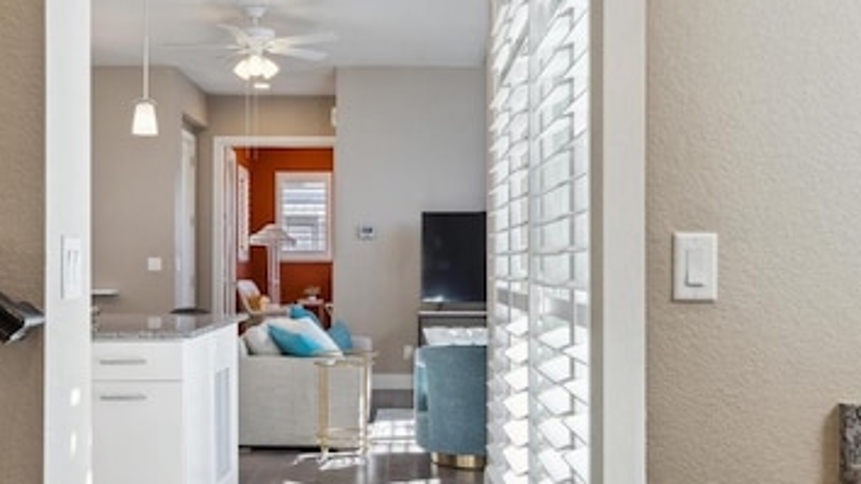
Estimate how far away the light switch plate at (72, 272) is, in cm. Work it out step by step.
Edge pixels: (72, 237), (72, 301)
Physical size ≈ 12.5 cm
Apparent size = 301 - 237 = 64 px
Focal length ≈ 1020 px
Depth = focal length × physical size / apparent size = 1020 × 12.5 / 64 = 199.2 cm
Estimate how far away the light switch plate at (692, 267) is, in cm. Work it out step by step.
Edge pixels: (695, 231), (694, 302)
Physical size ≈ 12.0 cm
Apparent size = √((695 - 694)² + (302 - 231)²) = 71 px
Depth = focal length × physical size / apparent size = 1020 × 12.0 / 71 = 172.4 cm
